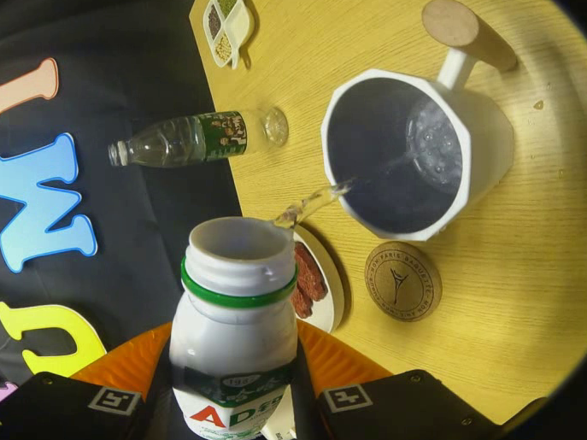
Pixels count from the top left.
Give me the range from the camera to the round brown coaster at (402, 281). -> 28.5cm
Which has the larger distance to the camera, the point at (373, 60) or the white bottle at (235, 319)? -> the point at (373, 60)
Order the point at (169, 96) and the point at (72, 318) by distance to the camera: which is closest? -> the point at (72, 318)
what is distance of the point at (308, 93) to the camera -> 31.9cm
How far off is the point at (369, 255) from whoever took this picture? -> 32.7cm
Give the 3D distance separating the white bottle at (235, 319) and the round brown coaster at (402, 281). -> 24.3cm
